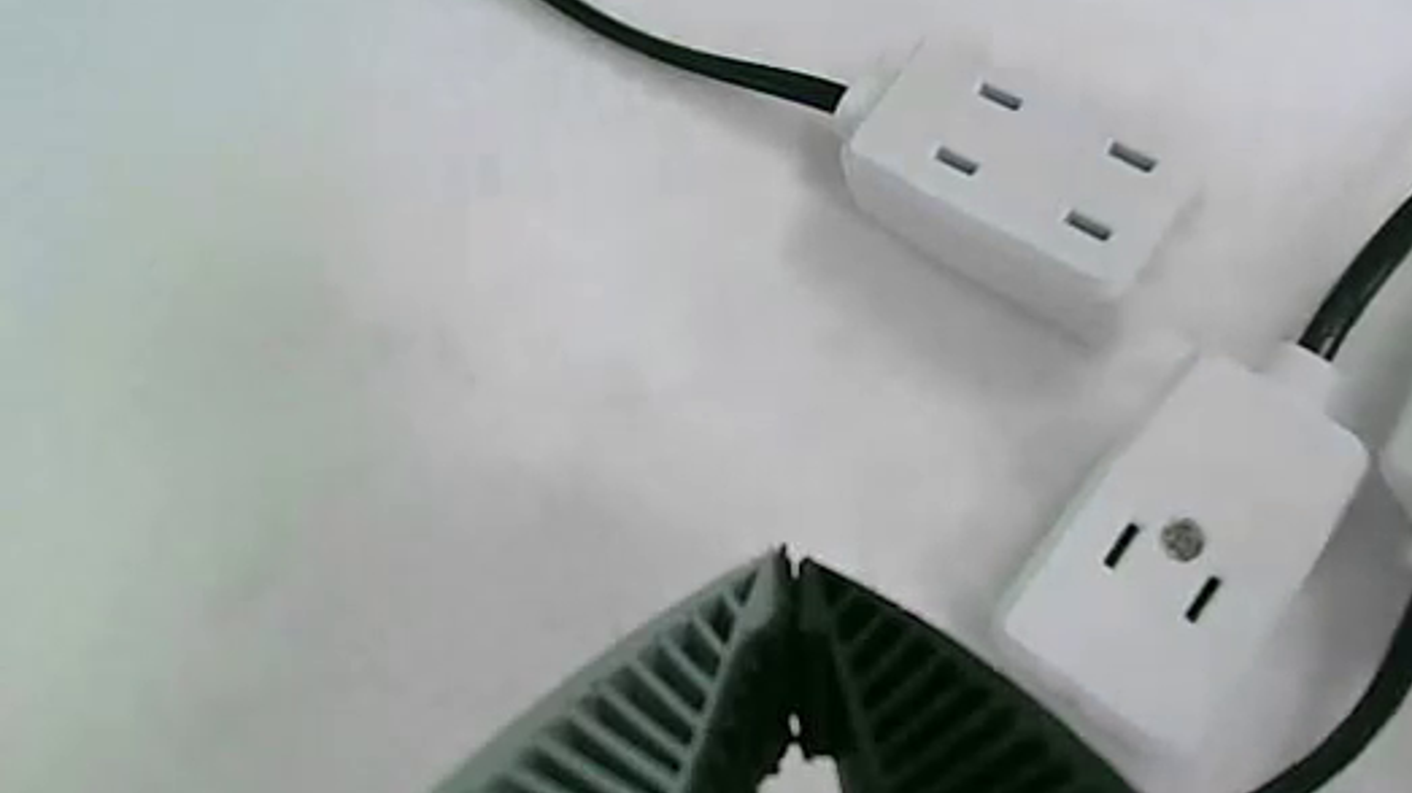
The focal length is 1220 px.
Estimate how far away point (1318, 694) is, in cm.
14.9
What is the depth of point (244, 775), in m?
0.17
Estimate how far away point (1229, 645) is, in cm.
13.5
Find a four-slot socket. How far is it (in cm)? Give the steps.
Location: (1021, 179)
Opposite edges: (953, 267), (1045, 96)
Size in the image = sqrt((1045 - 953)**2 + (267 - 96)**2) = 194 px
Real size ~ 2.5 cm
Distance = focal length * real size / size in the image = 1220 * 2.5 / 194 = 15.7 cm
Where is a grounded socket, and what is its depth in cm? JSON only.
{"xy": [1181, 548], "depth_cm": 14.1}
